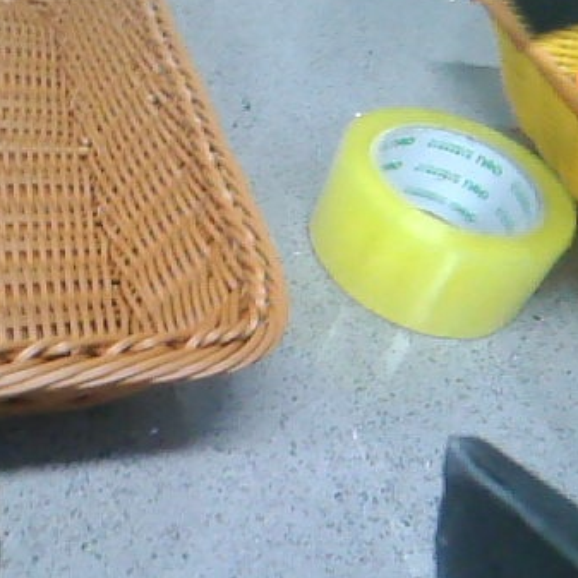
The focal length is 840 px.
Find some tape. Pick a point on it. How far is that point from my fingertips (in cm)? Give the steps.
Where the fingertips would meet: pixel (212, 540), depth: about 11.6 cm
Tape: pixel (441, 223), depth: about 34.7 cm
Forward = object depth - fingertip depth = 34.7 - 11.6 = 23.1 cm
Right of the fingertips: about 9.3 cm
Down from the fingertips: about -6.4 cm
Total distance = sqrt(forward^2 + right^2 + down^2) = sqrt(23.1^2 + 9.3^2 + (-6.4)^2) = 25.7 cm
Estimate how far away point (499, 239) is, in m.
0.353
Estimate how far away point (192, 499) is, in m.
0.286
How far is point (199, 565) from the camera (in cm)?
27.0
